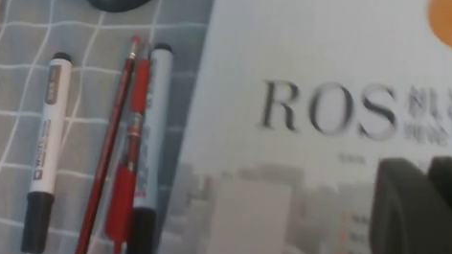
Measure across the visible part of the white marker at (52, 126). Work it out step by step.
Actual size ≈ 14.3 cm
Edge pixels: (30, 253), (65, 54)
Size in pixels = √((65 - 30)² + (253 - 54)²) = 202 px
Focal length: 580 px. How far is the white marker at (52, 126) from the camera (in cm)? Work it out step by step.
Depth = focal length × actual size / size in pixels = 580 × 14.3 / 202 = 41.1 cm
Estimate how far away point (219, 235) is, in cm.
29.8
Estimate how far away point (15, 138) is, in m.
0.42
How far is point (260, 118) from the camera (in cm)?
31.7
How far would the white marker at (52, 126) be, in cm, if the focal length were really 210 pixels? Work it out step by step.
Depth = focal length × actual size / size in pixels = 210 × 14.3 / 202 = 14.9 cm
